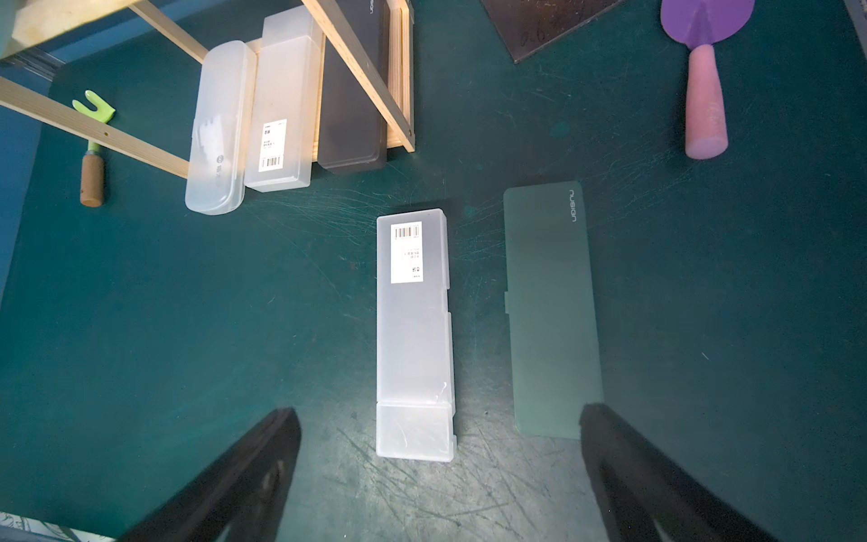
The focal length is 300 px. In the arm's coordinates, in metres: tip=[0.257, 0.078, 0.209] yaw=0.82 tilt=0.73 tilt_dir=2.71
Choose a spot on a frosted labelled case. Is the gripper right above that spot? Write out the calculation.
Frosted labelled case: pixel (413, 319)
Spot straight below the gripper: (492, 365)
Error right in the image ≈ -0.070 m
Error up in the image ≈ 0.040 m
Image right, in the arm's axes = (cos(yaw), sin(yaw)) = (cos(0.82), sin(0.82)) = (0.682, 0.731)
Image up, in the arm's axes = (-sin(yaw), cos(yaw)) = (-0.731, 0.682)
Move = error right × image right + error up × image up = -0.070 × (0.682, 0.731) + 0.040 × (-0.731, 0.682) = (-0.077, -0.024) m
New position = tip + move = (0.257, 0.078) + (-0.077, -0.024) = (0.180, 0.054) m
Distance to move = √((-0.077)² + (-0.024)²) = 0.081 m
Lined up (within 0.02 m)? 0.081 ≥ 0.02, so no
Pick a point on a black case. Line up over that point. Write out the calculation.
Black case: pixel (353, 130)
Spot straight below the gripper: (492, 365)
Error right in the image ≈ -0.130 m
Error up in the image ≈ 0.218 m
Image right, in the arm's axes = (cos(yaw), sin(yaw)) = (cos(0.82), sin(0.82)) = (0.682, 0.731)
Image up, in the arm's axes = (-sin(yaw), cos(yaw)) = (-0.731, 0.682)
Move = error right × image right + error up × image up = -0.130 × (0.682, 0.731) + 0.218 × (-0.731, 0.682) = (-0.248, 0.054) m
New position = tip + move = (0.257, 0.078) + (-0.248, 0.054) = (0.009, 0.132) m
Distance to move = √((-0.248)² + 0.054²) = 0.254 m
Lined up to begin with (within 0.02 m)? 0.254 ≥ 0.02, so no
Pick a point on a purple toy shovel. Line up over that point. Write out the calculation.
Purple toy shovel: pixel (700, 23)
Spot straight below the gripper: (492, 365)
Error right in the image ≈ 0.205 m
Error up in the image ≈ 0.291 m
Image right, in the arm's axes = (cos(yaw), sin(yaw)) = (cos(0.82), sin(0.82)) = (0.682, 0.731)
Image up, in the arm's axes = (-sin(yaw), cos(yaw)) = (-0.731, 0.682)
Move = error right × image right + error up × image up = 0.205 × (0.682, 0.731) + 0.291 × (-0.731, 0.682) = (-0.073, 0.348) m
New position = tip + move = (0.257, 0.078) + (-0.073, 0.348) = (0.184, 0.426) m
Distance to move = √((-0.073)² + 0.348²) = 0.356 m
Lined up to begin with (within 0.02 m)? 0.356 ≥ 0.02, so no
